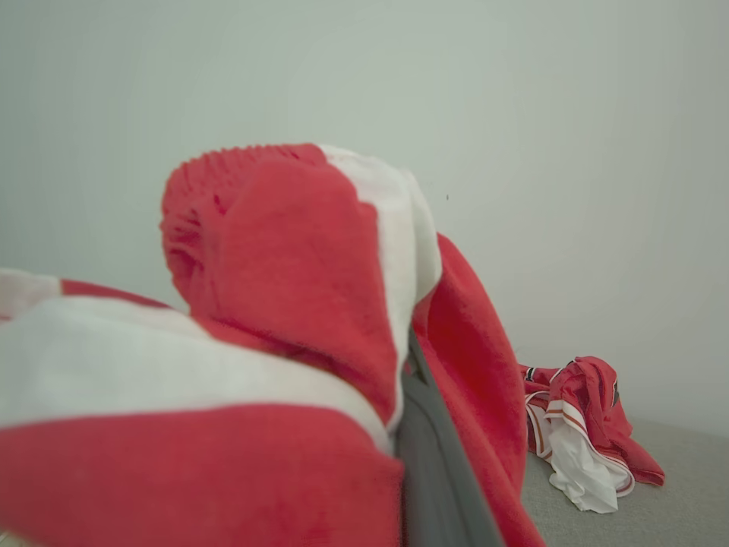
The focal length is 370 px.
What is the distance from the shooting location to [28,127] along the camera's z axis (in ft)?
2.515

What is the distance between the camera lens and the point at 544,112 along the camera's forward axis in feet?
1.791

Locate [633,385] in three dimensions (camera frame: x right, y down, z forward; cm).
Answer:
(48.5, 20.1, 61.6)

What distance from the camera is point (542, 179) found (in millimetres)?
571

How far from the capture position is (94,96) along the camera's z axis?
28.14 inches

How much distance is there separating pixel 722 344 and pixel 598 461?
45.0 cm

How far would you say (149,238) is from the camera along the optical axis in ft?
2.528

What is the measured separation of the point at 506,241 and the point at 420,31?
0.342m

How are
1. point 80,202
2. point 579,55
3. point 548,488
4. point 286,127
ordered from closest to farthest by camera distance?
point 548,488, point 579,55, point 286,127, point 80,202

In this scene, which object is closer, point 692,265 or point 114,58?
point 692,265

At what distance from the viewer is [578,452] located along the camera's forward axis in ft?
1.080

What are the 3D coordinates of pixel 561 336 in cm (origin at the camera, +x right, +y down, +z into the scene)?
(34.9, 11.0, 62.7)

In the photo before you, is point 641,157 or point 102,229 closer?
point 641,157

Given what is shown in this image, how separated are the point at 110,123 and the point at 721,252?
1079 mm

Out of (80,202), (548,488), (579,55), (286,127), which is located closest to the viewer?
(548,488)

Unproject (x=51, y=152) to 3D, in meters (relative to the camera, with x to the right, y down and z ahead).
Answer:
(-0.634, -0.245, 0.770)

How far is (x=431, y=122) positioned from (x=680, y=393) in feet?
2.109

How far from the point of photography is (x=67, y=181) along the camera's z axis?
0.780 m

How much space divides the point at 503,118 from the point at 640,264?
0.321 m

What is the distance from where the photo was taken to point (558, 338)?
62.8cm

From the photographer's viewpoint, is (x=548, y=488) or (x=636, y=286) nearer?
(x=548, y=488)

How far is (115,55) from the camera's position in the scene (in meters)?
0.683

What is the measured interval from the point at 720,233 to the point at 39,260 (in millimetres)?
1332
